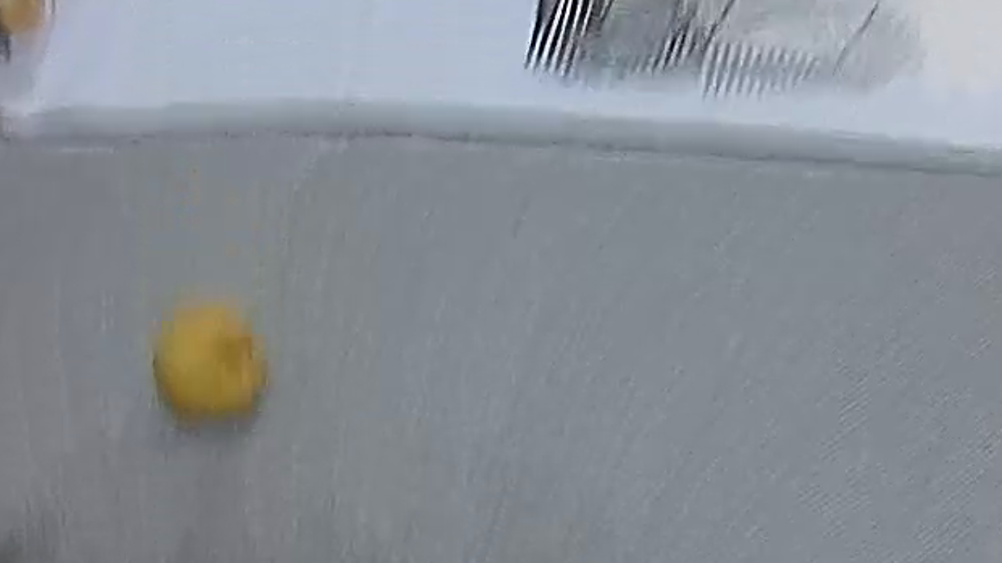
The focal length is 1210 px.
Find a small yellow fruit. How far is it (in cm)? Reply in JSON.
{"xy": [210, 368], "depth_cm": 27.4}
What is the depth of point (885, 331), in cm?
28.5
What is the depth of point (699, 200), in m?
0.322
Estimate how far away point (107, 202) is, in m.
0.349
